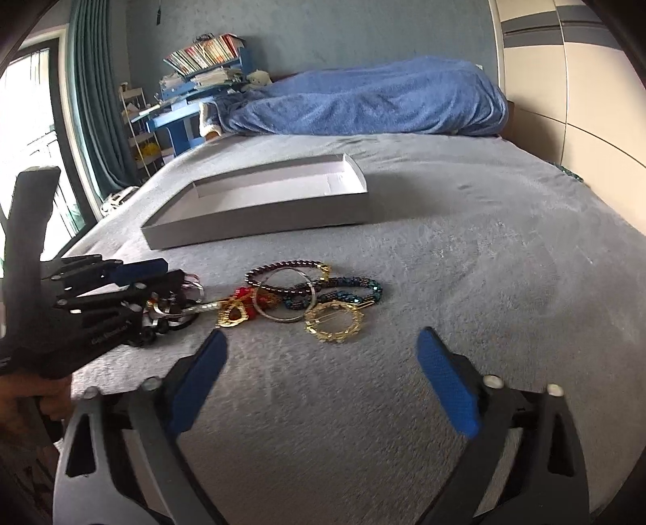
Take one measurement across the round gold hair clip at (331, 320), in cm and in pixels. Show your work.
True span ≈ 3.9 cm
Endpoints: (304, 320), (361, 321)
Span in pixels = sqrt((361 - 304)^2 + (321 - 320)^2) = 57 px
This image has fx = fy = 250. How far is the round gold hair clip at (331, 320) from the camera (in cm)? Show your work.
Depth = focal length * true span / span in pixels = 250 * 3.9 / 57 = 17.1 cm
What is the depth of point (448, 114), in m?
0.723
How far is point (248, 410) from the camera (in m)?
0.120
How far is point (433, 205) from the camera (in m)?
0.299
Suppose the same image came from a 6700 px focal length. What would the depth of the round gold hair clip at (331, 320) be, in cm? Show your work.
Depth = focal length * true span / span in pixels = 6700 * 3.9 / 57 = 458.4 cm
